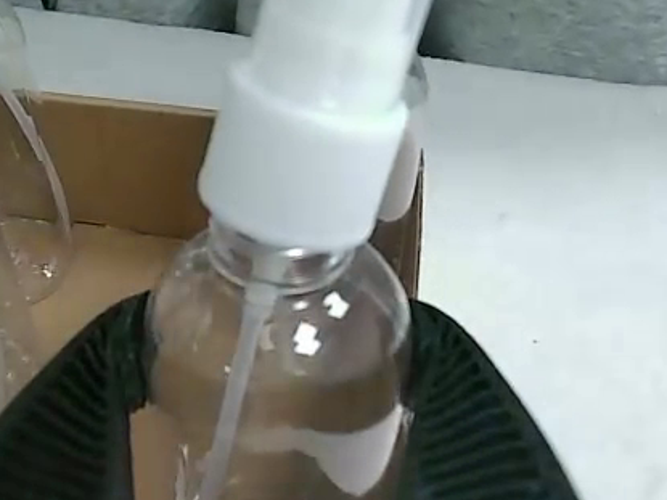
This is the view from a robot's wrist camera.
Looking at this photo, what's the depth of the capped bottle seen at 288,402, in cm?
11.4cm
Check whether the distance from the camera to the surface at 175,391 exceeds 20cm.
No
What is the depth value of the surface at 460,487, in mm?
91mm
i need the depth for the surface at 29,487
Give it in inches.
3.4in
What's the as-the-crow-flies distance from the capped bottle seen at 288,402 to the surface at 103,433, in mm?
29mm
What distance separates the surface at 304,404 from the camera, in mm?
115mm
